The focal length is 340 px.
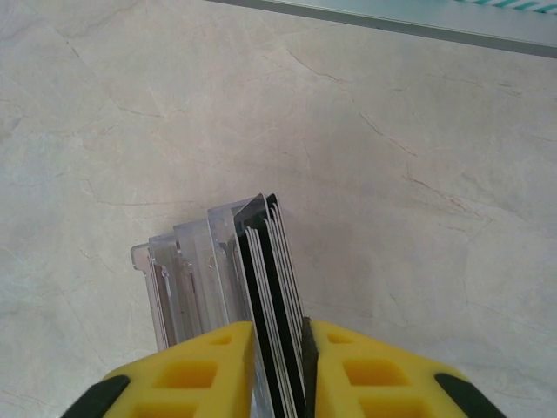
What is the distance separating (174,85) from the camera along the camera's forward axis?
241 mm

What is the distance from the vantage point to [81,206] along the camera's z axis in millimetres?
245

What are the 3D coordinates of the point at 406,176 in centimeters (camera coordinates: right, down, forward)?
(8.2, -2.1, 21.2)

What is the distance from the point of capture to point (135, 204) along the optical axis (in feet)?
0.783

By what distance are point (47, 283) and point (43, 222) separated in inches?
1.75

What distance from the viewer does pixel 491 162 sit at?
0.205 metres

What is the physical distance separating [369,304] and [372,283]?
0.042ft

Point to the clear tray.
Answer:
[178,262]

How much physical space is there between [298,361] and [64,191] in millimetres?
226

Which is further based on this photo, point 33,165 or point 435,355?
point 33,165

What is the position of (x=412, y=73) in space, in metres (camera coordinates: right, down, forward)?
(0.088, -0.087, 0.217)

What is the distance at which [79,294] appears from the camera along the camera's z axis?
24.0cm

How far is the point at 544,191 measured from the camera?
0.199m

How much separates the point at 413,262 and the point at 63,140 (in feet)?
0.852

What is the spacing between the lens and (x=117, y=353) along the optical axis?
0.232 meters

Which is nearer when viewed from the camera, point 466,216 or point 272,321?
point 272,321

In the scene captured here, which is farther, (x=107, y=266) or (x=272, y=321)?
(x=107, y=266)

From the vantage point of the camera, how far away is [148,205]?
0.237 metres
